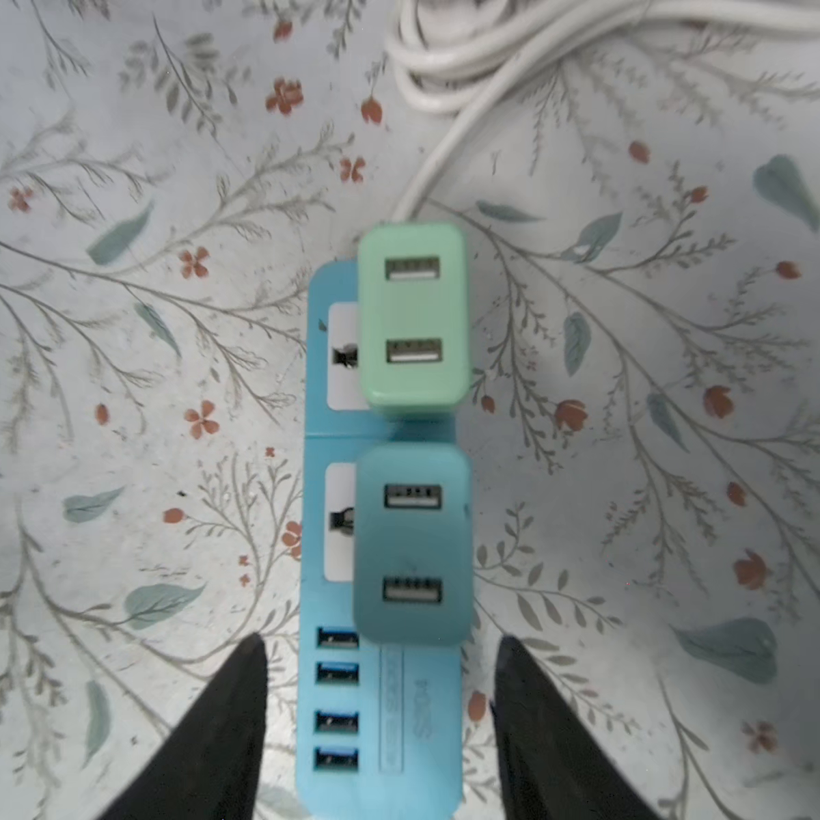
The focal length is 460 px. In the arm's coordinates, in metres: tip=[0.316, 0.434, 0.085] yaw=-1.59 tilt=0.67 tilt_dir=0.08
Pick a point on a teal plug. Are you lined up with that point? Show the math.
Teal plug: at (411, 544)
Going straight down, the gripper lands at: (377, 659)
Gap right in the image ~ 0.008 m
Gap up in the image ~ 0.022 m
Image right, in the arm's axes = (cos(yaw), sin(yaw)) = (cos(-1.59), sin(-1.59)) = (-0.019, -1.000)
Image up, in the arm's axes = (-sin(yaw), cos(yaw)) = (1.000, -0.019)
Move = gap right * image right + gap up * image up = 0.008 * (-0.019, -1.000) + 0.022 * (1.000, -0.019) = (0.022, -0.008) m
Goal = tip + move = (0.316, 0.434) + (0.022, -0.008) = (0.338, 0.426) m
Length of the move = sqrt(0.022**2 + (-0.008)**2) = 0.023 m
Lined up (within 0.02 m)? 0.023 >= 0.02, so no
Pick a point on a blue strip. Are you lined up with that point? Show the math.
Blue strip: at (417, 767)
Going straight down, the gripper lands at: (377, 659)
Gap right in the image ~ 0.008 m
Gap up in the image ~ -0.035 m
Image right, in the arm's axes = (cos(yaw), sin(yaw)) = (cos(-1.59), sin(-1.59)) = (-0.019, -1.000)
Image up, in the arm's axes = (-sin(yaw), cos(yaw)) = (1.000, -0.019)
Move = gap right * image right + gap up * image up = 0.008 * (-0.019, -1.000) + (-0.035) * (1.000, -0.019) = (-0.035, -0.007) m
Goal = tip + move = (0.316, 0.434) + (-0.035, -0.007) = (0.281, 0.427) m
Length of the move = sqrt((-0.035)**2 + (-0.007)**2) = 0.036 m
Lined up (within 0.02 m)? 0.036 >= 0.02, so no
